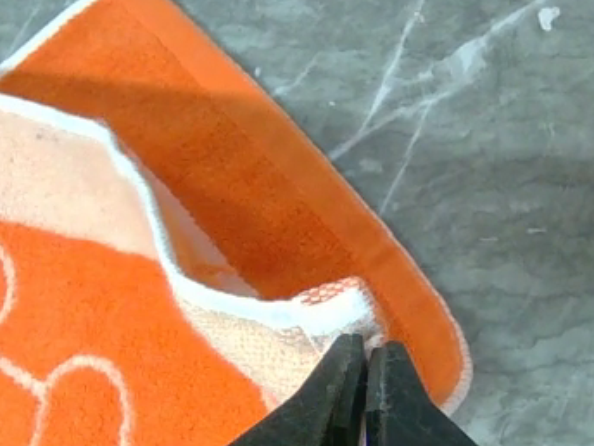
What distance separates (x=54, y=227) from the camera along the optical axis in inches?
12.23

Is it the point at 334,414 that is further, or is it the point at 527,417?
the point at 527,417

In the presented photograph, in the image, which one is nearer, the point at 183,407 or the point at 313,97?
the point at 183,407

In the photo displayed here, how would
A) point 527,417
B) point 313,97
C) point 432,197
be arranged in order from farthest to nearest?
point 313,97 > point 432,197 > point 527,417

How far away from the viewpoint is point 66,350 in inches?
11.76

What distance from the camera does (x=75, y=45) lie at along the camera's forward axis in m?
0.337

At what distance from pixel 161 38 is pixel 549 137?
165mm

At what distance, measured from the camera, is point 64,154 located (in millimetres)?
304

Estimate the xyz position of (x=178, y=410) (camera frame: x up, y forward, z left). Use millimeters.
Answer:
(-68, 277, 42)

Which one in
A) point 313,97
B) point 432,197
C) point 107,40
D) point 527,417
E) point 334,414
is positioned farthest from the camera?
point 107,40

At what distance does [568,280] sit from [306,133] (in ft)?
0.376

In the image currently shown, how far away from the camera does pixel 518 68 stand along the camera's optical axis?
0.275 meters

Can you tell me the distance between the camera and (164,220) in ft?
0.951

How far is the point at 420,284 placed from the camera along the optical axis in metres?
0.268

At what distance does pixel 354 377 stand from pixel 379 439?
2.5 centimetres

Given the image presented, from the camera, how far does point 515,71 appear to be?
275 mm

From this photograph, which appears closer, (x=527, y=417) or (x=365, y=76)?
(x=527, y=417)

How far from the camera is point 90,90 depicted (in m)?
0.329

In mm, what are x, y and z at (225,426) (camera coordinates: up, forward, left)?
(-72, 268, 25)

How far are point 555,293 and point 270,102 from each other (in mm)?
133

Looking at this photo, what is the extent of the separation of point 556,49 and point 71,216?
0.646ft

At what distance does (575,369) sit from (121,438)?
0.166 metres

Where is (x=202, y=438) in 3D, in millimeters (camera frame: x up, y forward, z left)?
(-77, 270, 33)
